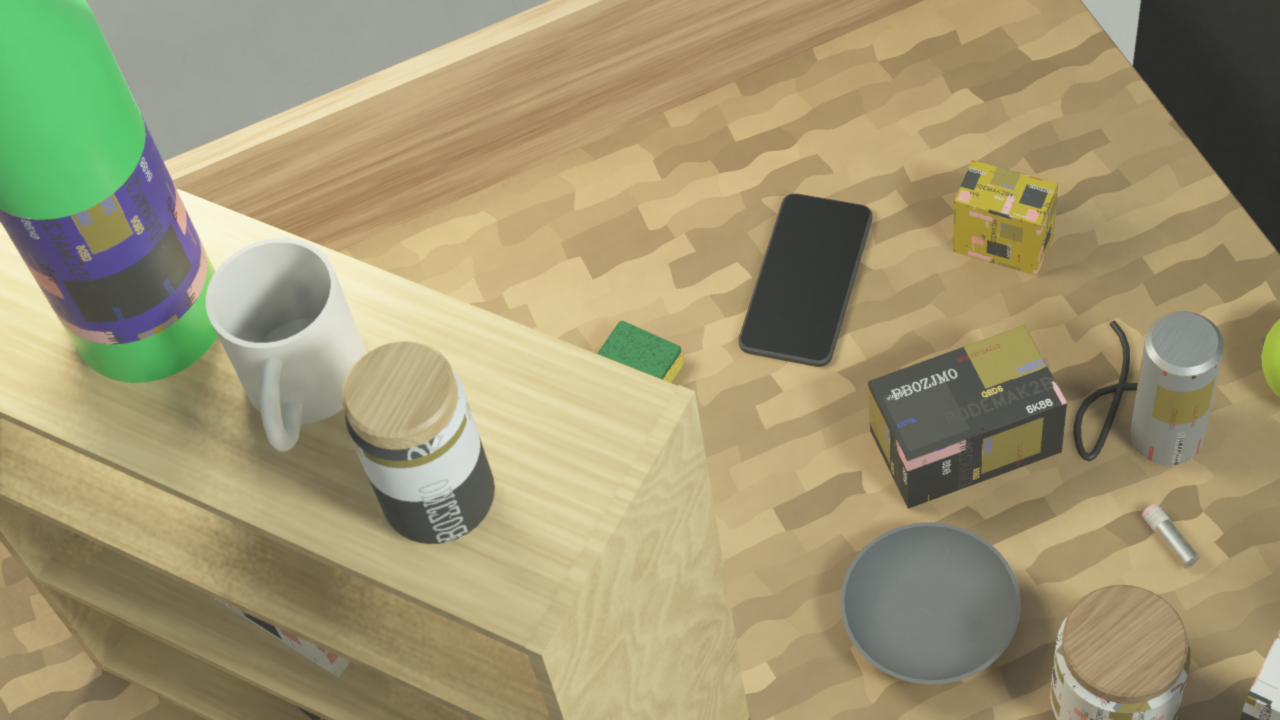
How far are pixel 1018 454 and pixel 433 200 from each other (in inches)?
20.70

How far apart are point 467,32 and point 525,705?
1838 millimetres

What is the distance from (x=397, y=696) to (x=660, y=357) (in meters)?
0.387

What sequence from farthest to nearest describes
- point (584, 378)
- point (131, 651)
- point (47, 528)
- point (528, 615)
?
point (131, 651), point (47, 528), point (584, 378), point (528, 615)

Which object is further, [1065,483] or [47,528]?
[1065,483]

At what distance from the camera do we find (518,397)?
118.9 centimetres

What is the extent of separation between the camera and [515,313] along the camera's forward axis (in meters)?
1.754

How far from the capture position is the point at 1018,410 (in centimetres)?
157.3

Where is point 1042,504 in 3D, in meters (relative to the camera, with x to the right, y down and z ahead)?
(0.294, 0.106, 1.613)

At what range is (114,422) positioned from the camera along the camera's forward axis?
1.209 metres

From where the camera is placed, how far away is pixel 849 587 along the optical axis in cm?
156.8

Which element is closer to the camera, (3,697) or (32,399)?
(32,399)

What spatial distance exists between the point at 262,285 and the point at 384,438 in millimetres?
178

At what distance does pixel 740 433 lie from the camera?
1673 mm

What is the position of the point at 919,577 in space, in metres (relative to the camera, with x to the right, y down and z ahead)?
(0.201, 0.157, 1.588)

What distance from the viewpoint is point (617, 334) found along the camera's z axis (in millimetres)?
1703

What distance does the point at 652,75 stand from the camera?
1.803 metres
